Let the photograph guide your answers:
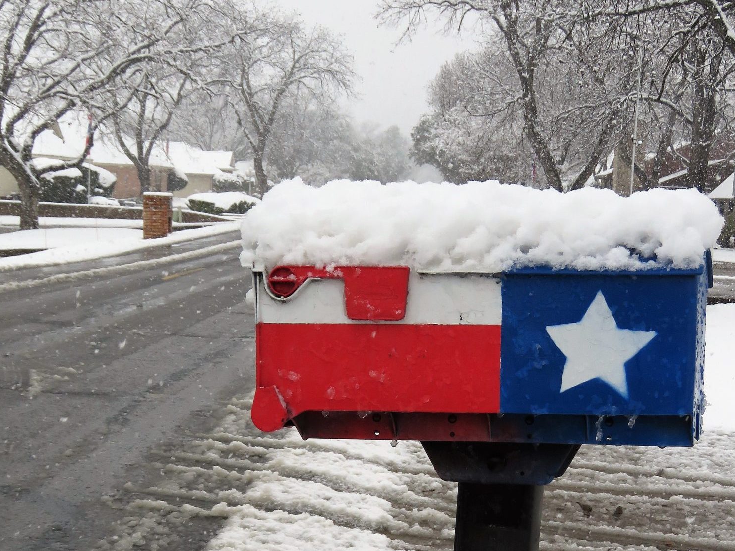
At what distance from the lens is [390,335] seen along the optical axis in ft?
7.90

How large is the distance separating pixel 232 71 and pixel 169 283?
28345 mm

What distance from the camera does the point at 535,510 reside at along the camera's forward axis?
9.11ft

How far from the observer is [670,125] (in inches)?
1243

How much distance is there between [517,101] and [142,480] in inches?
876

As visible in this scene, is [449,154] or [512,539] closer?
[512,539]

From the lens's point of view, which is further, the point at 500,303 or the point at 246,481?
the point at 246,481

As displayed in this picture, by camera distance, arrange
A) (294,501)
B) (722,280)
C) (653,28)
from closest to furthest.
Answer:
(294,501)
(653,28)
(722,280)

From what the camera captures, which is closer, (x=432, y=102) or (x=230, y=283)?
(x=230, y=283)

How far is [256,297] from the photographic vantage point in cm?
249

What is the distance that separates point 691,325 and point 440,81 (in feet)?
226

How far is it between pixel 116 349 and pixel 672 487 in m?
6.00

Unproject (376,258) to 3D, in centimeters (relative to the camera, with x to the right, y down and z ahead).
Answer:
(3, -5, 240)

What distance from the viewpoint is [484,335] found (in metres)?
2.39

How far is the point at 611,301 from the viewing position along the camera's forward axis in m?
2.35

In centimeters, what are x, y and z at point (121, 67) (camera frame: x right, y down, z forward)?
(-757, -640, 2388)

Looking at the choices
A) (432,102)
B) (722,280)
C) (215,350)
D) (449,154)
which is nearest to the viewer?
(215,350)

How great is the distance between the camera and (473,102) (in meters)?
34.1

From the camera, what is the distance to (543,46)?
1999 cm

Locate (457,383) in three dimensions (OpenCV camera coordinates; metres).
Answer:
(0.28, 0.34, 2.41)

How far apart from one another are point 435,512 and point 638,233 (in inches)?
102

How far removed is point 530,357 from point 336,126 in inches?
3078

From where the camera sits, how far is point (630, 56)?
17146 mm
